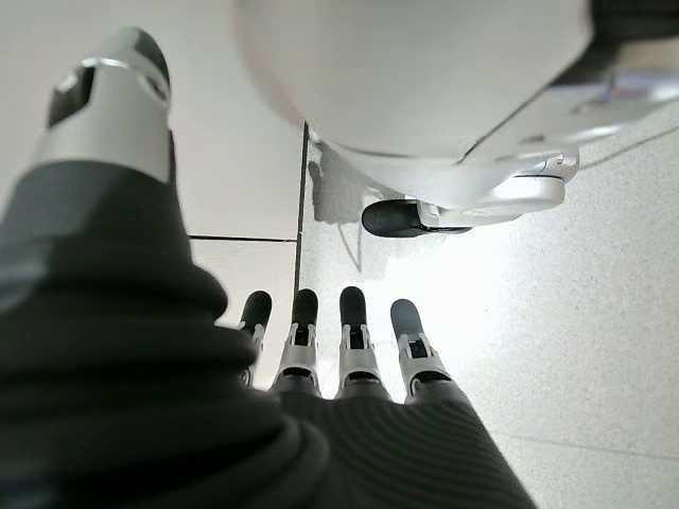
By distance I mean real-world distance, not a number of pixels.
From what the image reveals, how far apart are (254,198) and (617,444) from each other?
2.062ft

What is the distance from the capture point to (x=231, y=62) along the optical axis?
329 mm

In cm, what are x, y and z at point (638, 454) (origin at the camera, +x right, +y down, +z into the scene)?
(46.5, 31.4, 49.6)

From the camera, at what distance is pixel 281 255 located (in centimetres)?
49.0

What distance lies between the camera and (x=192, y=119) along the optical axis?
0.904 feet

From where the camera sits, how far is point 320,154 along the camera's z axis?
23.95 inches

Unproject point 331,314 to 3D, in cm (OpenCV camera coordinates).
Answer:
(2.4, 13.4, 57.9)

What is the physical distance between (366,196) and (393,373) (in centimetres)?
30.1

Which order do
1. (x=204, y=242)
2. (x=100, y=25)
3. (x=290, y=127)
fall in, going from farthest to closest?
(x=290, y=127) → (x=204, y=242) → (x=100, y=25)

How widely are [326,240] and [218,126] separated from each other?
1.048 feet

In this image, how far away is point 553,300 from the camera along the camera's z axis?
53.4 cm

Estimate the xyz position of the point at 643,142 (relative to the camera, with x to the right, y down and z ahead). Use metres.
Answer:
(0.516, -0.152, 0.542)

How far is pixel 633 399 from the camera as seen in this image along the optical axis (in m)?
0.506

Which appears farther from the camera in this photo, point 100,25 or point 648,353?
point 648,353

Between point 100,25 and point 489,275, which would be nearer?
point 100,25

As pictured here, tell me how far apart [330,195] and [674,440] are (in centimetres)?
62.8

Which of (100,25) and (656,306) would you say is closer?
(100,25)

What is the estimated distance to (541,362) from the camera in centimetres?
52.4

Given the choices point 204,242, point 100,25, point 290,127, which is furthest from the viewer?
point 290,127

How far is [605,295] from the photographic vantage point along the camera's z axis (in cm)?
52.9

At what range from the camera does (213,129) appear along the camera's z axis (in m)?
0.306

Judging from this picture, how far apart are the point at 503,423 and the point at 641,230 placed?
14.59 inches

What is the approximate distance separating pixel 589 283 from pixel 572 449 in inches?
9.68
